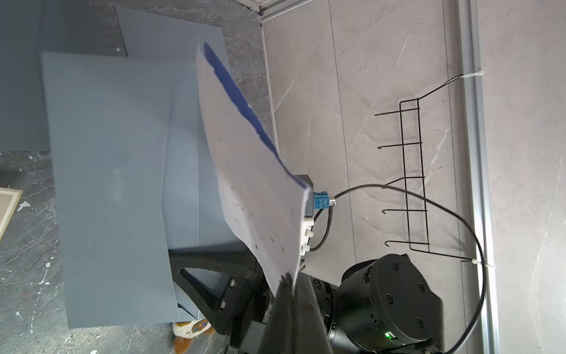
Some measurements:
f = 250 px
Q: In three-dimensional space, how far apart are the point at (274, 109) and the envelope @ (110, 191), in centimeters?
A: Roughly 62.3 centimeters in a straight line.
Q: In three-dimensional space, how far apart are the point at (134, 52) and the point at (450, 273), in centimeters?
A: Roughly 77.8 centimeters in a straight line.
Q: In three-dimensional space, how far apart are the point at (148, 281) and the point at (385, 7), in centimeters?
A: Roughly 66.5 centimeters in a straight line.
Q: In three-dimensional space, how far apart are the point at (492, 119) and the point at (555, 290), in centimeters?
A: Roughly 33.9 centimeters in a straight line.
